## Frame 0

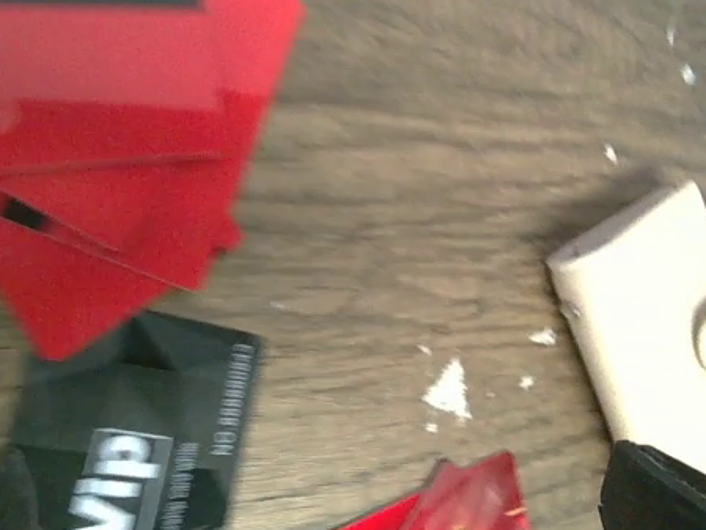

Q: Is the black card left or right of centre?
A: left
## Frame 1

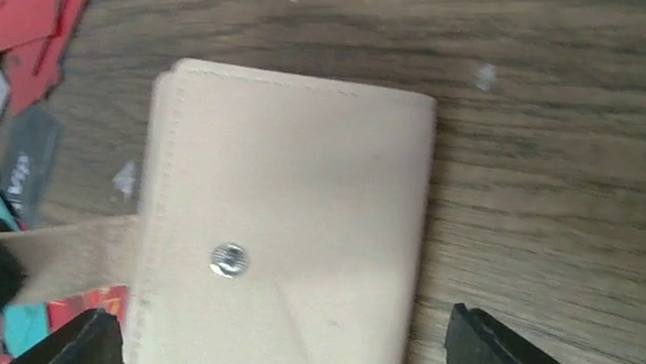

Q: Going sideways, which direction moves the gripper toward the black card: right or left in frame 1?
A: left
